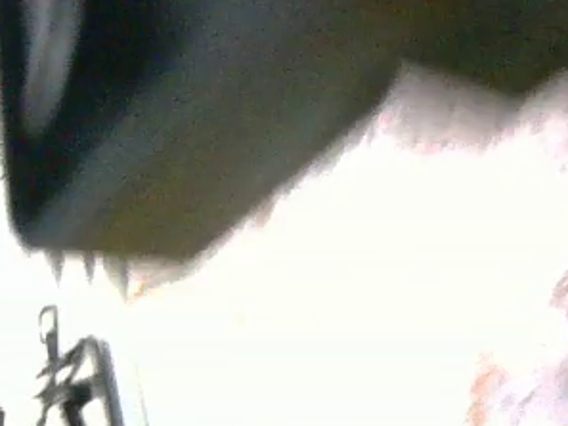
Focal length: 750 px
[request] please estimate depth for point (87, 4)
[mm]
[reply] Depth: 41 millimeters.
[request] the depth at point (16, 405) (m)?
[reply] That's 0.57 meters.
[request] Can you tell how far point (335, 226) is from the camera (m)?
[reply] Somewhere near 0.45 meters.
